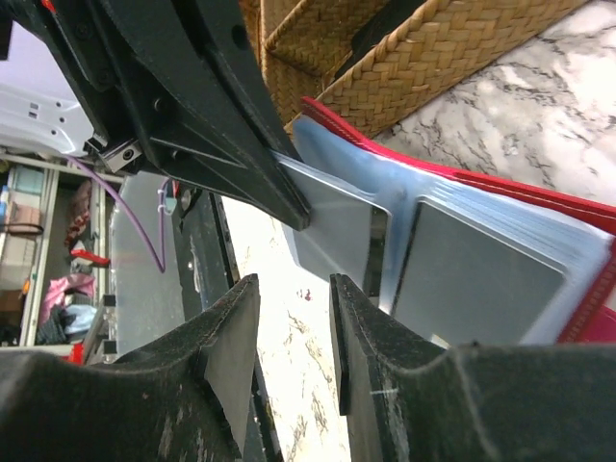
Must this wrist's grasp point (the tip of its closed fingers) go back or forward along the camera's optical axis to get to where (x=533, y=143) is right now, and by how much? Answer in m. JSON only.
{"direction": "forward", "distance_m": 0.033}

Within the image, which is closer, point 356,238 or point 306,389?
point 356,238

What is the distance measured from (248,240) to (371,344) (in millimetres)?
331

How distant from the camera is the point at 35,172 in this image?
242.8 cm

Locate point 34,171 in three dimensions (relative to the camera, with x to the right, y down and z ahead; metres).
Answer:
(-1.805, -0.404, 2.428)

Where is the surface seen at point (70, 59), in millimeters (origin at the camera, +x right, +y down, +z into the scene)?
(-88, -64, 137)

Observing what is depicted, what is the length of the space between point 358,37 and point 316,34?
0.031 m

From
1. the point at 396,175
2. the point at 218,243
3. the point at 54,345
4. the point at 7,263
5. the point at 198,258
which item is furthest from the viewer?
the point at 7,263

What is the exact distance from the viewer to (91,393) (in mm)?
44

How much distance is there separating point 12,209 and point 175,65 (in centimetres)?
265.5

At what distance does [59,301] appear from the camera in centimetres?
199.4

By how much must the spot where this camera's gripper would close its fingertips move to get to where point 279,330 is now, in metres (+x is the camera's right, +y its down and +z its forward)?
(-0.022, 0.066, 0.186)

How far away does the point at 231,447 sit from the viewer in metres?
0.098

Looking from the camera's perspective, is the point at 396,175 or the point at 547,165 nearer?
the point at 396,175

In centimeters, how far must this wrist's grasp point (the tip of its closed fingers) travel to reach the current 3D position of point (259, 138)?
6.3

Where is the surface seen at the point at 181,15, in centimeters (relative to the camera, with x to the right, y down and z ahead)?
(-4.7, -7.9, 13.5)

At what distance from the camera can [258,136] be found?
15.9cm

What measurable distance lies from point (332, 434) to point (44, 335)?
2111mm

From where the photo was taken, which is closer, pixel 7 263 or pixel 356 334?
pixel 356 334

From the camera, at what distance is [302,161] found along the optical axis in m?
0.166

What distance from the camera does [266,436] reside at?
1.088ft

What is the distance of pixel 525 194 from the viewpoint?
4.77 inches

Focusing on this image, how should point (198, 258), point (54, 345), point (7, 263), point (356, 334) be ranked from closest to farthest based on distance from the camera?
point (356, 334), point (198, 258), point (54, 345), point (7, 263)

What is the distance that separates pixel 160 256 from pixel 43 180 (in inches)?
92.83

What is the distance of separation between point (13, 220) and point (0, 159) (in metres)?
0.428

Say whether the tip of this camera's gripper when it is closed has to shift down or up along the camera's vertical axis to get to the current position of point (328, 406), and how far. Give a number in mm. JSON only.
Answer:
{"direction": "down", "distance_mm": 106}

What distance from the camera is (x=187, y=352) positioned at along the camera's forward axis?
7.5 centimetres
